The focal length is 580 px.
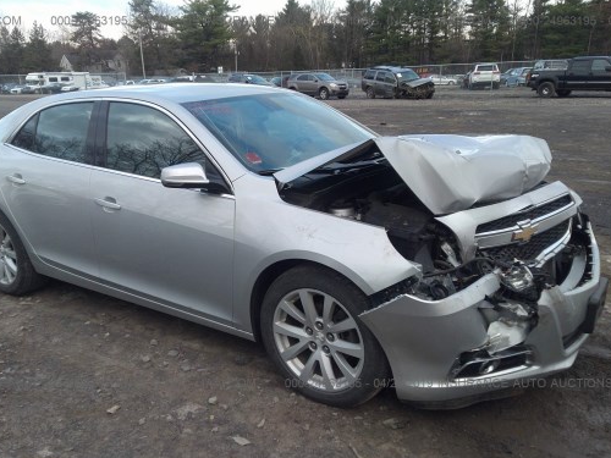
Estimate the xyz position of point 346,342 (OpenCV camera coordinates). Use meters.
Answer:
(0.21, 0.58, 2.93)

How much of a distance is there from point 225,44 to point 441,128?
5809 centimetres

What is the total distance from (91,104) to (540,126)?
1372 cm

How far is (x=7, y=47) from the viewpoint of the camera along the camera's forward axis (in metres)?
63.1

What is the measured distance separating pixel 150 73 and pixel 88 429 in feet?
206

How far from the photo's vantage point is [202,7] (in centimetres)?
6747

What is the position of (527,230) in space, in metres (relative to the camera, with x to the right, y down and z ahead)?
(1.13, 0.01, 3.01)

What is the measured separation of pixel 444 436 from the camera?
2.85 meters

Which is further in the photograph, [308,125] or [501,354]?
[308,125]

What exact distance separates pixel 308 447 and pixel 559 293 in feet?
4.54

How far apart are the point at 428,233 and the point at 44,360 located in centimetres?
253

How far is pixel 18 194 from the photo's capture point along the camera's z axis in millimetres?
4211

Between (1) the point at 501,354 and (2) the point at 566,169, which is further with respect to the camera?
(2) the point at 566,169

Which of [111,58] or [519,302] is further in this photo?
[111,58]

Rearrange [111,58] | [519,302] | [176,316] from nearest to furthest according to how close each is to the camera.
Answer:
1. [519,302]
2. [176,316]
3. [111,58]

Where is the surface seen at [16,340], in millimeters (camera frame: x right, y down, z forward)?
(-2006, 772, 3899)

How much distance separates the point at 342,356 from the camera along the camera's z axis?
9.76 feet

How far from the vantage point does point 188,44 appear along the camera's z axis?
2661 inches

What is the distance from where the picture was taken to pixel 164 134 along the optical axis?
11.8ft

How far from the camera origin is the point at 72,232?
3945 millimetres

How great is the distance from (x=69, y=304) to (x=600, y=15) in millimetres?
67283

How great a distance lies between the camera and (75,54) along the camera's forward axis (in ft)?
232

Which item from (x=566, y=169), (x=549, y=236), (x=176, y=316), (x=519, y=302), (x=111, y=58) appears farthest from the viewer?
(x=111, y=58)
